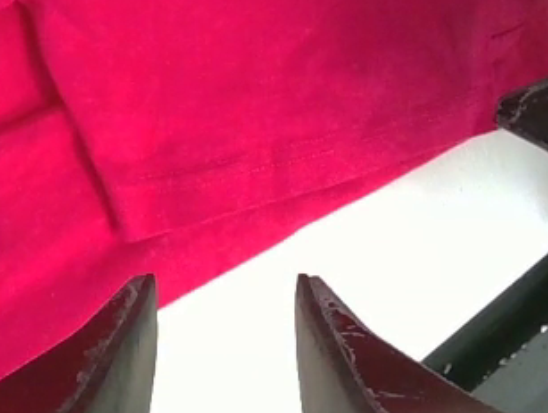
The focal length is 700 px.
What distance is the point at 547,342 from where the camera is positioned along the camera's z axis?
0.40 m

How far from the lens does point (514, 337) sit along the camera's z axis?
0.39 meters

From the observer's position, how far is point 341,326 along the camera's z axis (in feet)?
0.36

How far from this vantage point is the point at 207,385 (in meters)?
0.30

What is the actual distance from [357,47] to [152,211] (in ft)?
0.36

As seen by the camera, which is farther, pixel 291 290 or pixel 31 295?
pixel 291 290

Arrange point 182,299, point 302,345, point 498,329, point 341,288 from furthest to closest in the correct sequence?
point 498,329, point 341,288, point 182,299, point 302,345

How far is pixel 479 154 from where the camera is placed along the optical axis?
13.74 inches

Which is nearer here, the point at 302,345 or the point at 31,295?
the point at 302,345

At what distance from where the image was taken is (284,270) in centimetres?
30.6

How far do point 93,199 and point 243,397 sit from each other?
4.64 inches

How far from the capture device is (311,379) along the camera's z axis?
0.12 metres

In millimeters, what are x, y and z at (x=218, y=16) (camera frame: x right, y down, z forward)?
(-21, -72, 261)

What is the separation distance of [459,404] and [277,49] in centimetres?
21.3

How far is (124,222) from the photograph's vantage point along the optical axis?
0.841ft

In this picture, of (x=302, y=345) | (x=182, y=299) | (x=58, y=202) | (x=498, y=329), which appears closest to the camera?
(x=302, y=345)

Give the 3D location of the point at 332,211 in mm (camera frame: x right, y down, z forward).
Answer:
(26, 2, 304)

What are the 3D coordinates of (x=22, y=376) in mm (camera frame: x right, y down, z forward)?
(-33, 22, 88)

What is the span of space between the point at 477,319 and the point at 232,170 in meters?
0.18

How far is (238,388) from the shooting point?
30.7 cm

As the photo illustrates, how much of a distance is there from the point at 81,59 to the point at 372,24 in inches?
4.88

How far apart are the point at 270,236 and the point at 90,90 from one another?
0.319ft

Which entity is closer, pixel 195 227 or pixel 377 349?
pixel 377 349
